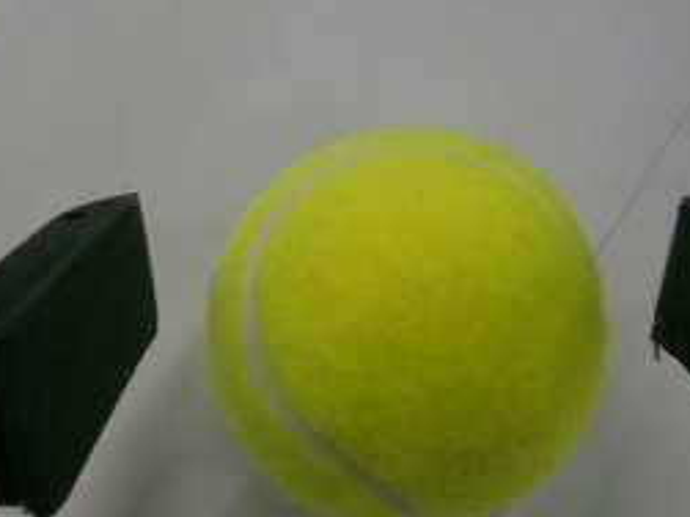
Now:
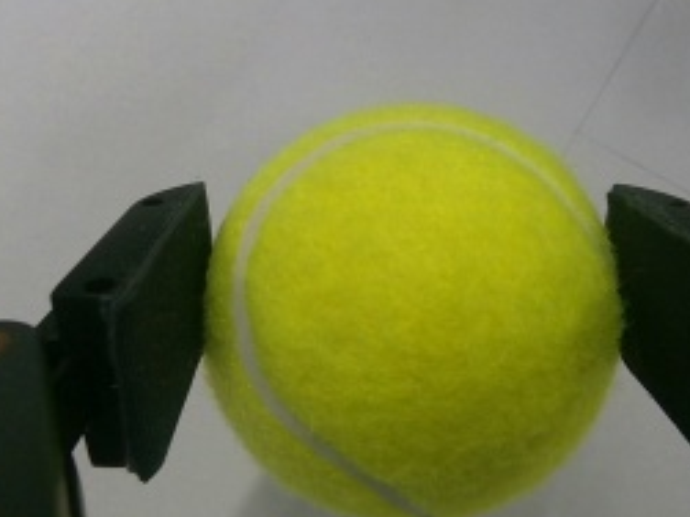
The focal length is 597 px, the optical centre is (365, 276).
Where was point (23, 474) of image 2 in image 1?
on the gripper
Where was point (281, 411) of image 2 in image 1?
moved
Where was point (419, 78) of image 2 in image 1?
[485, 33]
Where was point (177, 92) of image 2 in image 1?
[166, 15]
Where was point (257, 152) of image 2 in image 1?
[269, 112]
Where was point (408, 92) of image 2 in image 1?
[471, 50]
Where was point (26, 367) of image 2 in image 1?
on the gripper
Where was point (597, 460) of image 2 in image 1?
out of view
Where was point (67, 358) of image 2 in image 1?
on the gripper
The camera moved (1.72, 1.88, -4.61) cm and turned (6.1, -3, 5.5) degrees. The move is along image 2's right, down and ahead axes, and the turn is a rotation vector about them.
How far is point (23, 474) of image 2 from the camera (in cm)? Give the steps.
Match in image 1: it moves with the camera, so can't triangulate
Estimated depth ≈ 5.6 cm
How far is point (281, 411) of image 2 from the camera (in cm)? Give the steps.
Match in image 1: it moved, so can't triangulate
Estimated depth ≈ 8.9 cm
